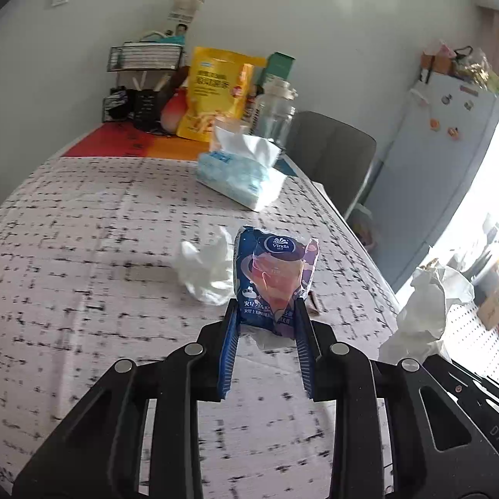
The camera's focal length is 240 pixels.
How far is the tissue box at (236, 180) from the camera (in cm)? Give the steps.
Physical size: about 7.6 cm
Edge pixels: (230, 198), (245, 157)
Apparent size = sqrt((245 - 230)^2 + (198 - 157)^2) = 44 px
Depth = focal length * physical size / apparent size = 240 * 7.6 / 44 = 41.5 cm
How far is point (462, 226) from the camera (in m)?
0.942
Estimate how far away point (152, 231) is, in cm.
28.9
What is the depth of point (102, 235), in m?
0.255
